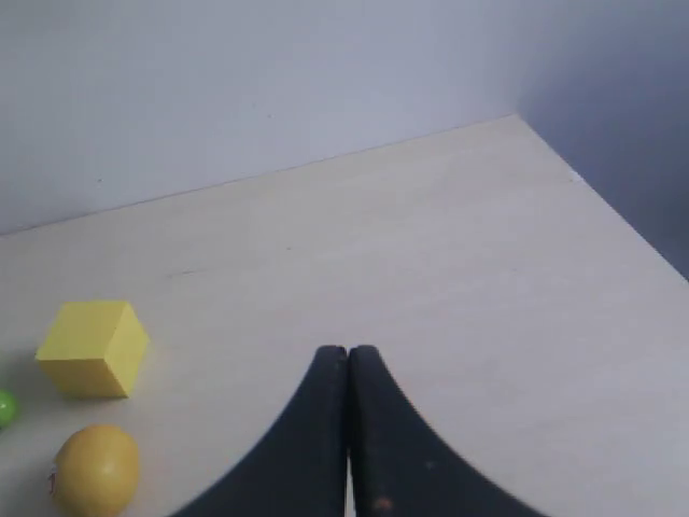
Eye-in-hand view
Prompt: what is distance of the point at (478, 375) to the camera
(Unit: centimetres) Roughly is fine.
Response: 45 cm.

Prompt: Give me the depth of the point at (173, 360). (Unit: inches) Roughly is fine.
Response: 19 in.

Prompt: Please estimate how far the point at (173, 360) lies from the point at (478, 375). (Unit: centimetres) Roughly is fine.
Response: 27 cm.

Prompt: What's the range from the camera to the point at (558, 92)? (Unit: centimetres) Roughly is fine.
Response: 70 cm.

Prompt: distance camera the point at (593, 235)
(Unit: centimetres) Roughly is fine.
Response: 56 cm.

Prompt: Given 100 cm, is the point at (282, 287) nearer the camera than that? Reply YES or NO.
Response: YES.

